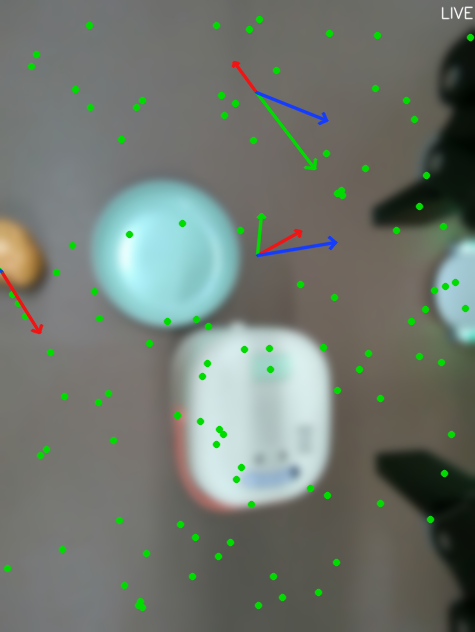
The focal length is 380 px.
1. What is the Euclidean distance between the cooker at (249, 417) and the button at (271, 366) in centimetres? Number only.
5.6
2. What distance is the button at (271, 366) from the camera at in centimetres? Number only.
39.9
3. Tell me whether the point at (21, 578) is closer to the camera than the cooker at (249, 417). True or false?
False.
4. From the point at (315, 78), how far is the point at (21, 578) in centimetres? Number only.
85.3
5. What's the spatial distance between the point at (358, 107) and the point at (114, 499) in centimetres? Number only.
73.4
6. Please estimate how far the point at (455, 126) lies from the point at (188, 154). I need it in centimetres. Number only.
51.6
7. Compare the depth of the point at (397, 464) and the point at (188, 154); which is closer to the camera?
point at (397, 464)
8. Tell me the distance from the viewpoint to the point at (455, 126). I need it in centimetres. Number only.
9.5
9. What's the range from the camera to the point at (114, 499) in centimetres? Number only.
52.6
